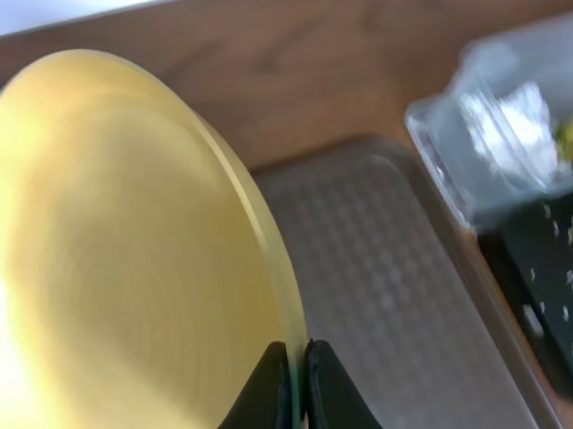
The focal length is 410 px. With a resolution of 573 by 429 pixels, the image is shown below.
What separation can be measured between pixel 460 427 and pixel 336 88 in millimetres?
327

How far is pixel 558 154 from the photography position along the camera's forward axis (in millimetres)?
394

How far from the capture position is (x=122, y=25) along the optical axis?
1.301ft

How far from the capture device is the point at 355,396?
0.065 meters

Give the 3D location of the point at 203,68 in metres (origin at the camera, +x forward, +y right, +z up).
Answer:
(0.397, -0.080, 0.141)

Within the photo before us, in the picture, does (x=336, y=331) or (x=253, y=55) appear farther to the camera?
(x=253, y=55)

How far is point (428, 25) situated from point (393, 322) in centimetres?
33.5

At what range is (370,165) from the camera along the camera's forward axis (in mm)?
392

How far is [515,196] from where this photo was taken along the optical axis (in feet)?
1.251

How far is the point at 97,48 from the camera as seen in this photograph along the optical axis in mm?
385

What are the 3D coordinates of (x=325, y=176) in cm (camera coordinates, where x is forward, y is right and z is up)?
(38.0, 3.6, 3.5)

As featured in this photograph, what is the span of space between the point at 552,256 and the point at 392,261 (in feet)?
0.549

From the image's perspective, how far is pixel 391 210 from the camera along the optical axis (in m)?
0.381

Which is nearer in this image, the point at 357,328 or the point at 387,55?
the point at 357,328

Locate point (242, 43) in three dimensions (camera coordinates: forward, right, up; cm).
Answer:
(41.3, -4.4, 17.2)

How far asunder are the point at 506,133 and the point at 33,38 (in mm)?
454

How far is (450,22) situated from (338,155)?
0.762ft

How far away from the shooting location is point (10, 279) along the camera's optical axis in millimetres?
180

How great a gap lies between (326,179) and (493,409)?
0.244 m

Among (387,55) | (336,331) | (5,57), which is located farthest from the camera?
(387,55)

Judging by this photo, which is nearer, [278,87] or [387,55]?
[278,87]

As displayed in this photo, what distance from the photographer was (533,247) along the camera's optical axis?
39.3cm

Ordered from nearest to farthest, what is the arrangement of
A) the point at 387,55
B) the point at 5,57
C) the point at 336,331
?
the point at 336,331
the point at 5,57
the point at 387,55
